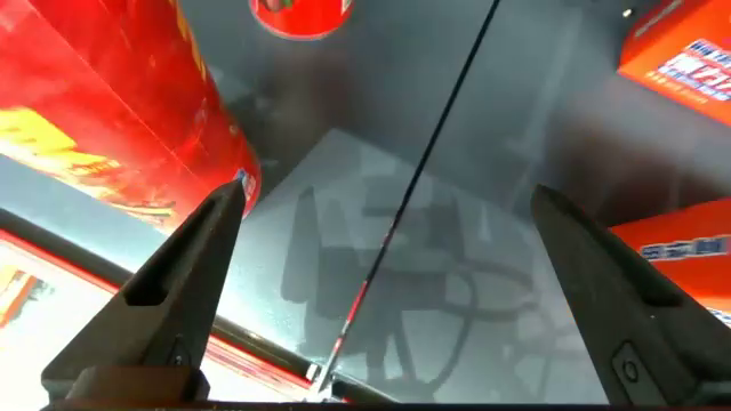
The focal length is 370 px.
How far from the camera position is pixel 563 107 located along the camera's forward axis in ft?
0.87

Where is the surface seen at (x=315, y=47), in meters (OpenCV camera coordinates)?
(-0.033, -0.107, 0.256)

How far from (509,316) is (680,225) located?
3.75 inches

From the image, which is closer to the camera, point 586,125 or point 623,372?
point 623,372

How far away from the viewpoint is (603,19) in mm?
285

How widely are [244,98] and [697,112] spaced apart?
1.065ft

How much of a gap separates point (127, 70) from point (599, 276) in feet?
0.41

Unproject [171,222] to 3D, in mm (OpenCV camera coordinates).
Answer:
(-87, 8, 170)

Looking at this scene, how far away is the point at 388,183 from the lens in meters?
0.23

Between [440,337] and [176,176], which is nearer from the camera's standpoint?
[176,176]

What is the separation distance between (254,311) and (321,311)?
3.6 centimetres

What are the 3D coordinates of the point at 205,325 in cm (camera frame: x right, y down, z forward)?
(-3.9, 3.0, 9.1)

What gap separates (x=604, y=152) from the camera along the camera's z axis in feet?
0.85

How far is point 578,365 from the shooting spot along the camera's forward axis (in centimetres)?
21.5

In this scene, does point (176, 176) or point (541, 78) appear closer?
point (176, 176)

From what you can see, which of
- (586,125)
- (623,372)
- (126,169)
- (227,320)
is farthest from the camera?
(586,125)

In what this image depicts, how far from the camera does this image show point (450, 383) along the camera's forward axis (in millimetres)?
203

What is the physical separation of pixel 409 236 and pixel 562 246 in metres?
0.12

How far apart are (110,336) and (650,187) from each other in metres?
0.31

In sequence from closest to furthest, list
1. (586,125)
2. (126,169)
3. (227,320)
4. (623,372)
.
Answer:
(623,372) < (126,169) < (227,320) < (586,125)

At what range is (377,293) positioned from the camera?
21.2 centimetres

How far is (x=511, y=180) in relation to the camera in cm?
24.5

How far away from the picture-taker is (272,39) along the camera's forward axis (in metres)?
0.25
